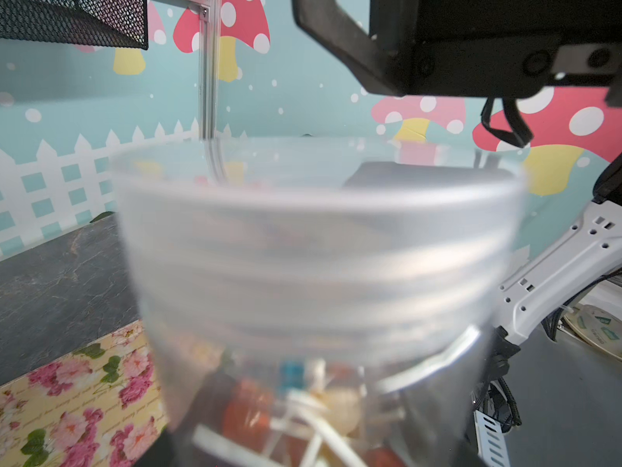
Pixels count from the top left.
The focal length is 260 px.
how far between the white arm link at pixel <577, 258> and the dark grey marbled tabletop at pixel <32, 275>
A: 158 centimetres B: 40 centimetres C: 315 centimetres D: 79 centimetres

D

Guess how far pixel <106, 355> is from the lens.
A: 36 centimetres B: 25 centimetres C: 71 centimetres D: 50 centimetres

A

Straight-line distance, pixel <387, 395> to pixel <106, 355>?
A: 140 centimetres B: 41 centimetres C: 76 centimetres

B

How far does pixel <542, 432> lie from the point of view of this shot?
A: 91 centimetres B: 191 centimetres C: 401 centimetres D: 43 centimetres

D

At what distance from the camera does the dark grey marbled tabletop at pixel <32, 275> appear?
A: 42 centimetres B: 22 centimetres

A

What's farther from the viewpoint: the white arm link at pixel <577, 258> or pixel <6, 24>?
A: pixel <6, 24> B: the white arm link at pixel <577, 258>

B

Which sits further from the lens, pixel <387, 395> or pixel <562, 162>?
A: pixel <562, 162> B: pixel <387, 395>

A

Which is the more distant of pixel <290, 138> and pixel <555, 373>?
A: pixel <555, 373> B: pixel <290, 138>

B

